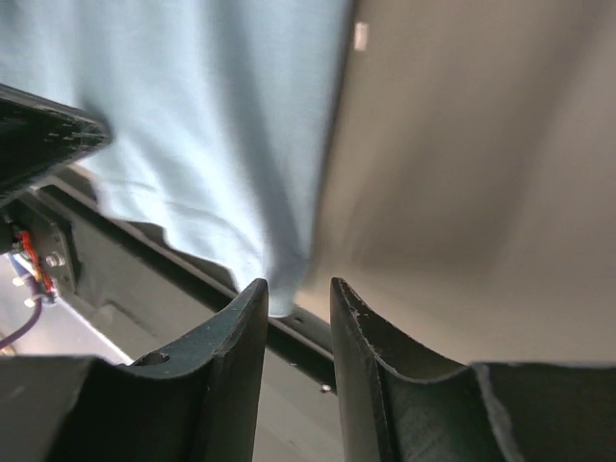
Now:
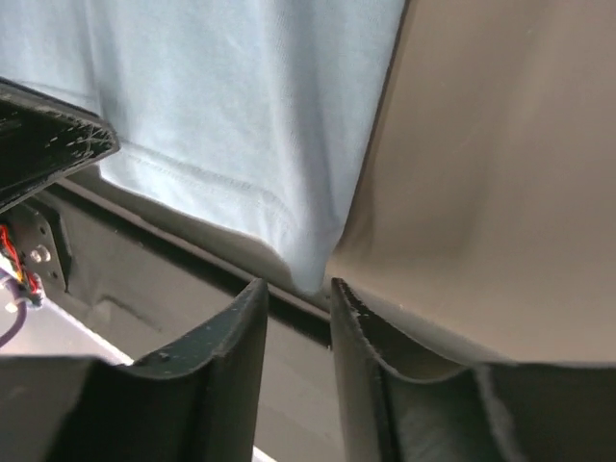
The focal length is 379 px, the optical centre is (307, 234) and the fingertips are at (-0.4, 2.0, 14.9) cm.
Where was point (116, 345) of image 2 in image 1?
[118, 344]
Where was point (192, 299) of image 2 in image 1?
[182, 311]
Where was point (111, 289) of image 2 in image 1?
[114, 294]
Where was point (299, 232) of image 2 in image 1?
[263, 265]
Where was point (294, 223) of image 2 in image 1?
[258, 256]
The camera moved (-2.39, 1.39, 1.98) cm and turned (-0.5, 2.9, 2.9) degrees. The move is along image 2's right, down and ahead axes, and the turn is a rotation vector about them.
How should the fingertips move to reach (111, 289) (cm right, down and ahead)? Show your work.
Same point in image 1: (114, 294)
Lens distortion: small
Corrected for the turn = (114, 294) rotated by (0.5, -2.9, -2.9) degrees = (93, 303)
Parallax in x = 93 - 111 = -18 px
Pixels from centre = 93 - 307 = -214 px
Depth = (focal length × move right - pixels from centre × move ahead) / parallax = (379 × (-2.39) - (-214) × 1.98) / (-18) = (-905.81 - (-423.72)) / (-18) = -482.09 / (-18) = 26.8 cm
Right of the camera ≈ -14.1 cm
Down from the camera ≈ 3.9 cm
Offset = (right, down, depth) - fingertips = (-14.1, 3.9, 26.8) - (-0.4, 2.0, 14.9) = (-13.7, 1.9, 11.9) cm
Would closing now pinch that exact spot? no
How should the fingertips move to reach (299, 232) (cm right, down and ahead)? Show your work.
Same point in image 1: (263, 265)
Lens distortion: small
Corrected for the turn = (263, 265) rotated by (0.5, -2.9, -2.9) degrees = (245, 265)
Parallax in x = 245 - 299 = -54 px
Pixels from centre = 245 - 307 = -62 px
Depth = (focal length × move right - pixels from centre × move ahead) / parallax = (379 × (-2.39) - (-62) × 1.98) / (-54) = (-905.81 - (-122.76)) / (-54) = -783.05 / (-54) = 14.5 cm
Right of the camera = (x - centre x) × depth / focal length = (299 - 307) × 14.5 / 379 = -0.3 cm
Down from the camera = (y - centre y) × depth / focal length = (232 - 234) × 14.5 / 379 = -0.1 cm
Offset = (right, down, depth) - fingertips = (-0.3, -0.1, 14.5) - (-0.4, 2.0, 14.9) = (0.1, -2.1, -0.4) cm
Would closing now pinch that exact spot? maybe
